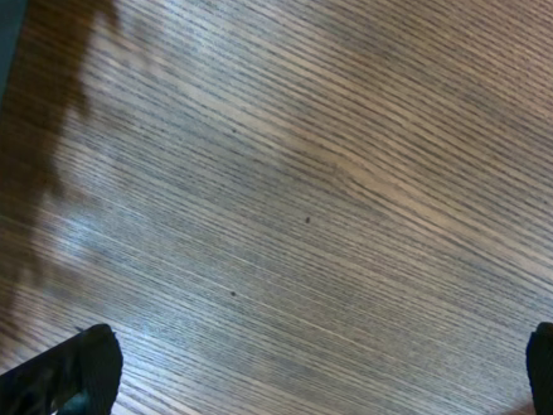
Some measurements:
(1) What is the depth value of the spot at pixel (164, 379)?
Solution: 0.193m.
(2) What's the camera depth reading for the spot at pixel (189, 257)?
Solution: 0.178m.
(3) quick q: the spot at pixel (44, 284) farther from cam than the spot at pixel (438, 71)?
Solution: Yes.
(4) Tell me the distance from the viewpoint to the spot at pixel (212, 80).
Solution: 0.160m.
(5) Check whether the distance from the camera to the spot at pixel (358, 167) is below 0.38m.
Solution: Yes.
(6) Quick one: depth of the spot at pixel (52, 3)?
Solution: 0.167m.
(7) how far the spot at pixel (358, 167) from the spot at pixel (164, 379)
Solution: 0.130m.
